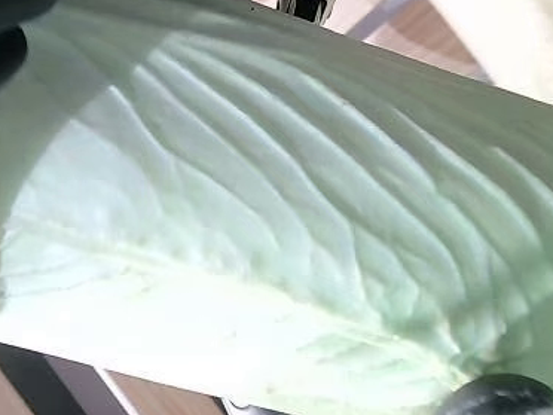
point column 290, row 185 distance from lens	9.6cm.
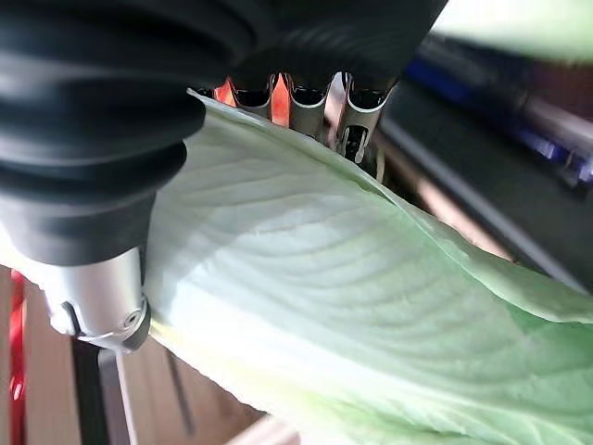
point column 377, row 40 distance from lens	7.2cm.
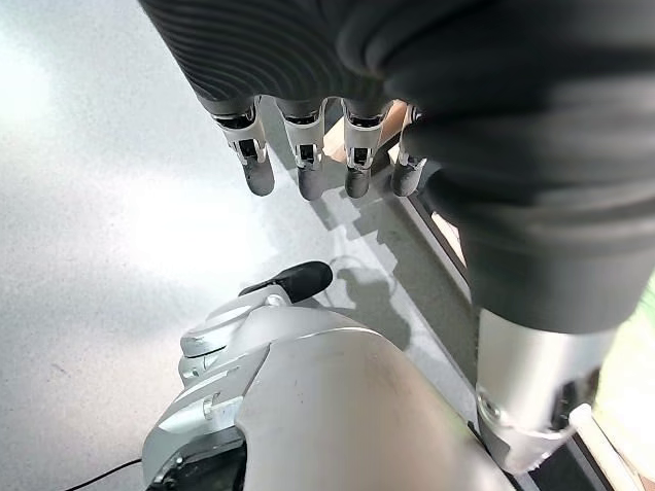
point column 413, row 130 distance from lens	6.7cm.
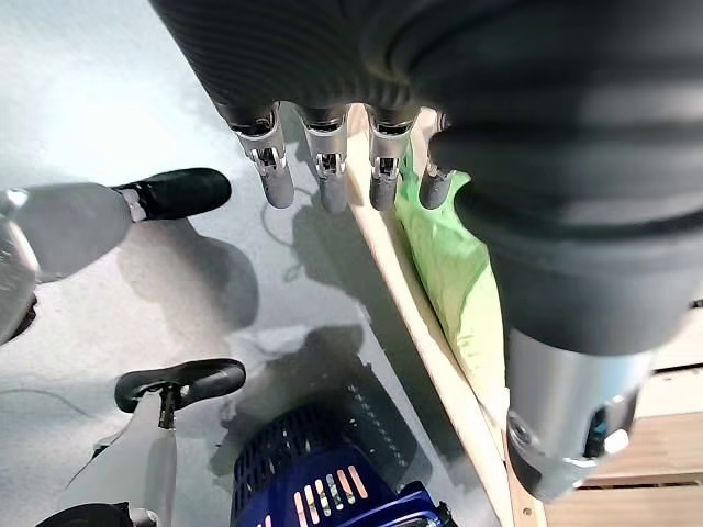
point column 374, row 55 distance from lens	6.1cm.
